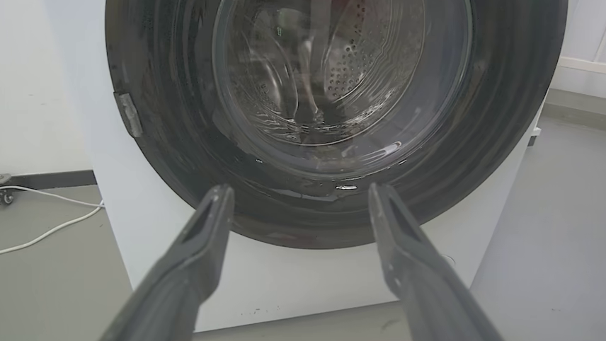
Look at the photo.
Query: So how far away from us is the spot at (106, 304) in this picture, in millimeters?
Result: Measured from the camera, the spot at (106, 304) is 701mm away.
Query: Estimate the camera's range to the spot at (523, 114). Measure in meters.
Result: Along the camera's viewing axis, the spot at (523, 114) is 0.418m out.
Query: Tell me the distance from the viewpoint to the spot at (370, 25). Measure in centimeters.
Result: From where the picture was taken, the spot at (370, 25) is about 42.4cm away.
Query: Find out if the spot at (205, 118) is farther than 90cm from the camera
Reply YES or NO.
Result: NO.
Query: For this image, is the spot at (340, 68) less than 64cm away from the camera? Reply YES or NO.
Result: YES.
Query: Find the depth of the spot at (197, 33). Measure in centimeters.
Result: From the viewpoint of this photo, the spot at (197, 33) is 34.5cm away.
